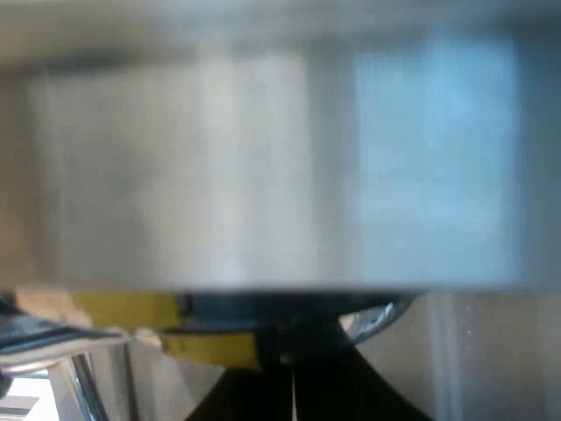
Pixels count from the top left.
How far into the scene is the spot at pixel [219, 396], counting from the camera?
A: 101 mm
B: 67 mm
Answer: A
